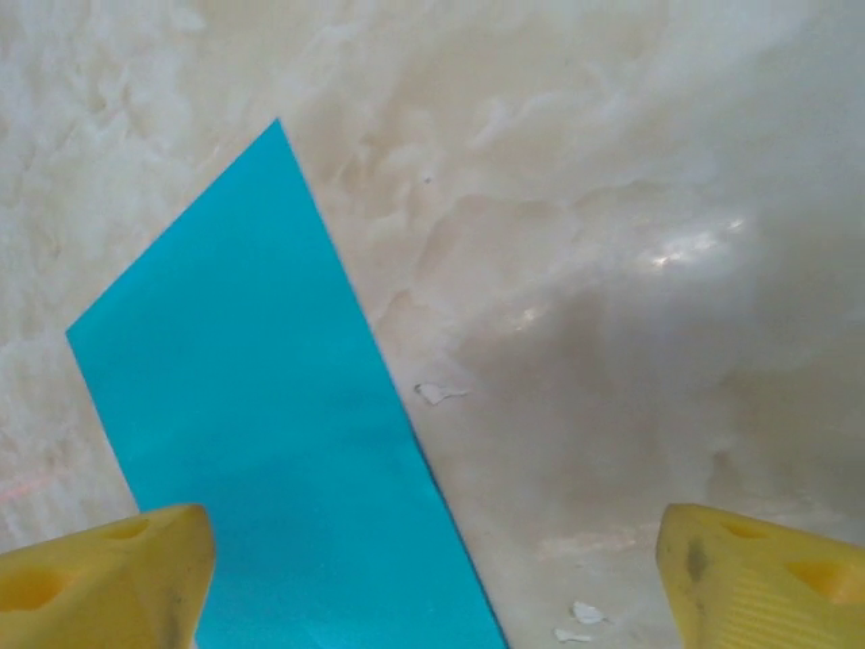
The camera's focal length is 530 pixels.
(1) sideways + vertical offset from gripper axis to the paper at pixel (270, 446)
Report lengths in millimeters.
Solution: 62 mm to the left, then 55 mm down.
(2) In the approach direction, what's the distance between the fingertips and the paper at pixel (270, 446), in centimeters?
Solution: Around 9.4 cm.
